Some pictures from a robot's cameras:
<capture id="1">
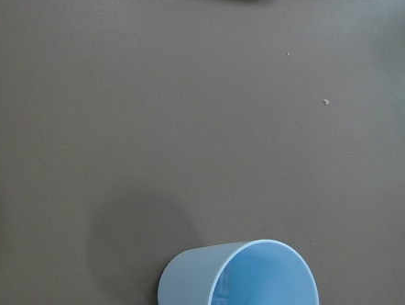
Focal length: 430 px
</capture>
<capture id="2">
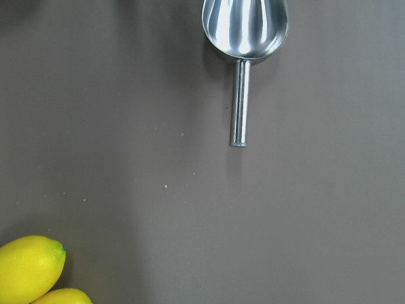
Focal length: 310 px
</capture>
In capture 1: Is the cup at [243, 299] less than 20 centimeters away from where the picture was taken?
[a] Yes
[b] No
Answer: [b]
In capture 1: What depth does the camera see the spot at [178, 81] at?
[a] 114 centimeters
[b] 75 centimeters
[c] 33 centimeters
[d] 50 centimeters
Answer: [c]
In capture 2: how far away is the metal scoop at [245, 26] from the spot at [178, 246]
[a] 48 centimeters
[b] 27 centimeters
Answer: [b]
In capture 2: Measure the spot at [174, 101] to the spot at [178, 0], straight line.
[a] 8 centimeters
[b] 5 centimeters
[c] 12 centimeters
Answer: [c]
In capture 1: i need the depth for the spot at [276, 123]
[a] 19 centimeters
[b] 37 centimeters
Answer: [b]
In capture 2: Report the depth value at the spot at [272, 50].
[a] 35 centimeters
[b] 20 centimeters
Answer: [a]
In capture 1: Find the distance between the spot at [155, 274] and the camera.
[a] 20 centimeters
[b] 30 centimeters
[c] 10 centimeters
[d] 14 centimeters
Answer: [b]
